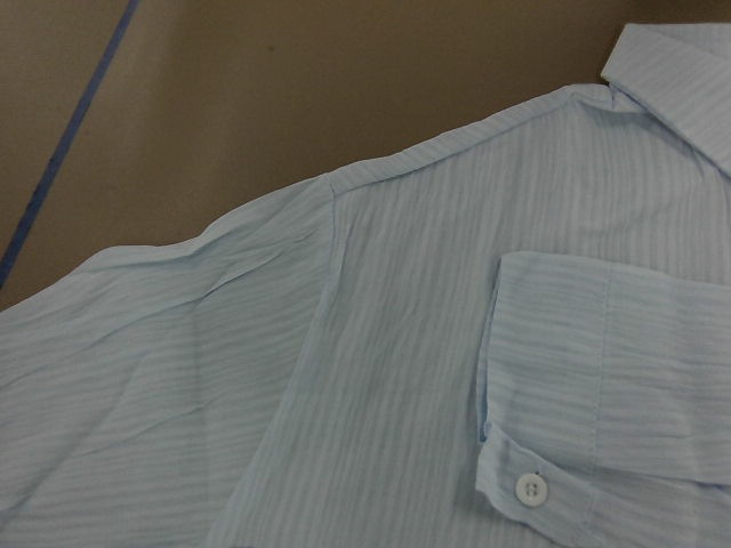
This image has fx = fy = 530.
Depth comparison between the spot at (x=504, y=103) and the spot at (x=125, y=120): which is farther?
the spot at (x=125, y=120)
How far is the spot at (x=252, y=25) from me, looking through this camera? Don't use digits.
three hundred fifty millimetres
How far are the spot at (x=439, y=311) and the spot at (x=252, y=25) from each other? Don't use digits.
two hundred thirty-four millimetres
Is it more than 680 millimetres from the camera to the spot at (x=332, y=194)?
no
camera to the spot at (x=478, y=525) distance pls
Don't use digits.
two hundred fourteen millimetres
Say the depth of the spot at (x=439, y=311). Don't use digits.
two hundred fifty-two millimetres
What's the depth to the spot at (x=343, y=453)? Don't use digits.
two hundred thirty-five millimetres
